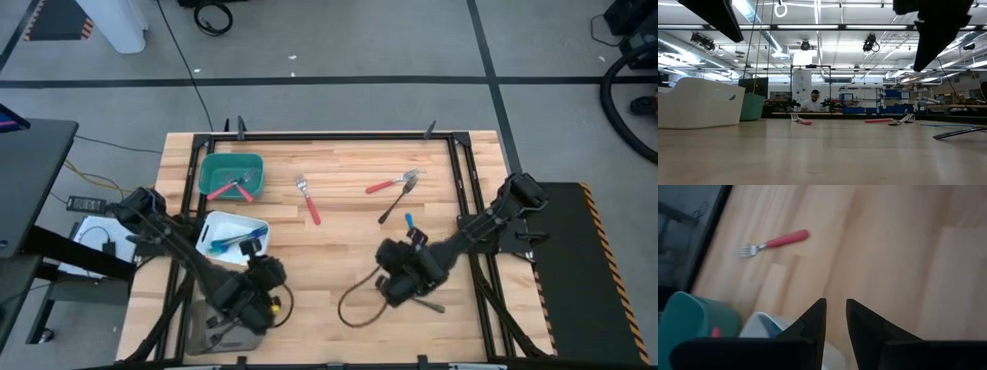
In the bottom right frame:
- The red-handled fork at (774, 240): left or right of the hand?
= left
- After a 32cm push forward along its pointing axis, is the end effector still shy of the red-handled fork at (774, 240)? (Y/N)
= N
